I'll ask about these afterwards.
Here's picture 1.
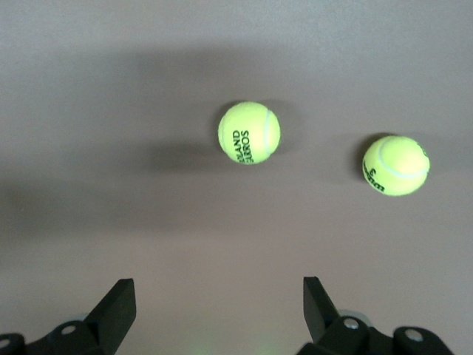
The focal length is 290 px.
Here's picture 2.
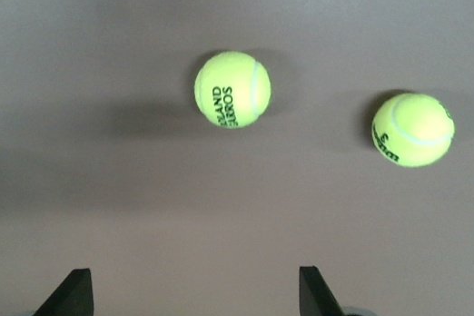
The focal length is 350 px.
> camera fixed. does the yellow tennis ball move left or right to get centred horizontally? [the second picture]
Left.
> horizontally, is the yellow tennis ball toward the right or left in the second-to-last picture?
Right.
